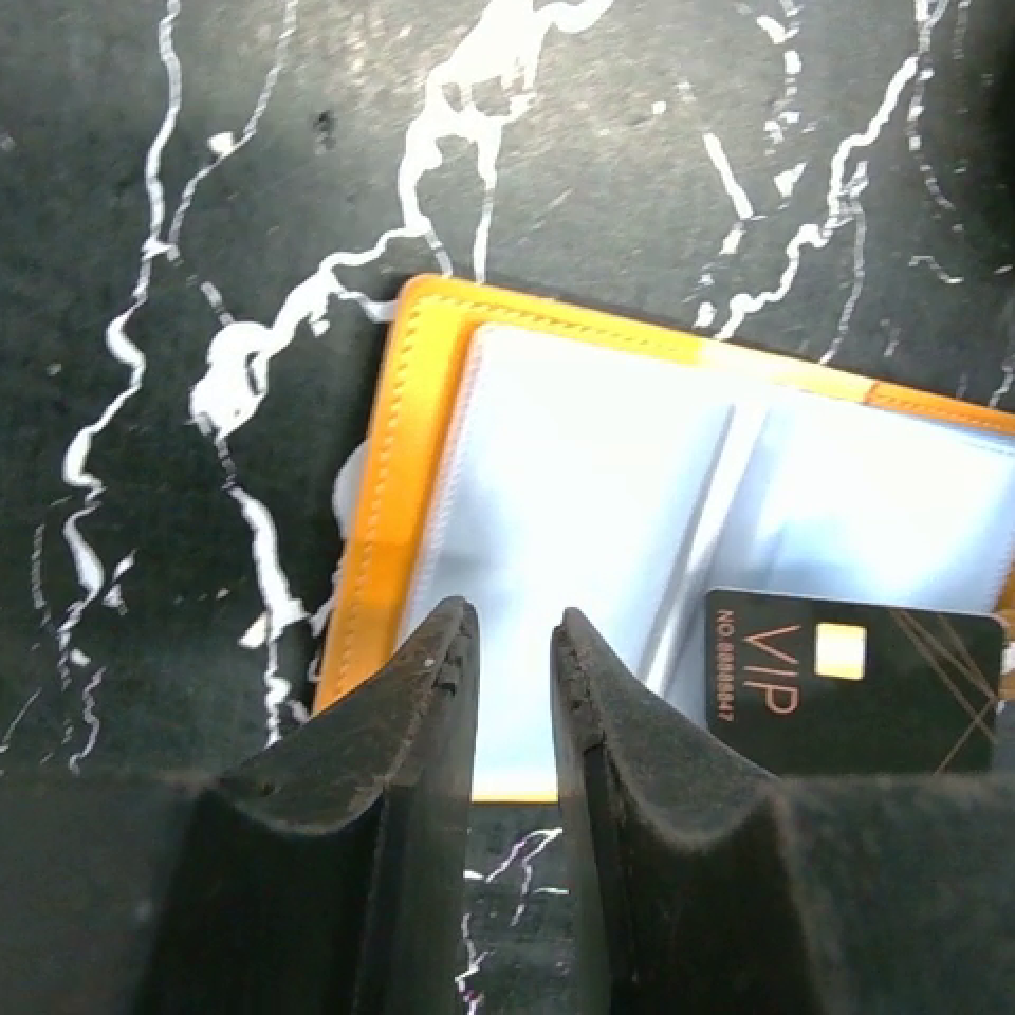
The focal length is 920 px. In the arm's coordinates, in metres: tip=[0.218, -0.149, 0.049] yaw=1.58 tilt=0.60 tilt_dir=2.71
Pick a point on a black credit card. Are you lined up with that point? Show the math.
Black credit card: at (849, 686)
Spot straight below the gripper: (471, 563)
Gap right in the picture ≈ 0.064 m
Gap up in the picture ≈ -0.019 m
Picture right, in the arm's axes = (cos(yaw), sin(yaw)) = (cos(1.58), sin(1.58)) = (-0.009, 1.000)
Picture up, in the arm's axes = (-sin(yaw), cos(yaw)) = (-1.000, -0.009)
Move = gap right × picture right + gap up × picture up = 0.064 × (-0.009, 1.000) + (-0.019) × (-1.000, -0.009) = (0.018, 0.064) m
New position = tip + move = (0.218, -0.149) + (0.018, 0.064) = (0.236, -0.085) m
Distance to move = √(0.018² + 0.064²) = 0.066 m
Lined up (within 0.02 m)? 0.066 ≥ 0.02, so no
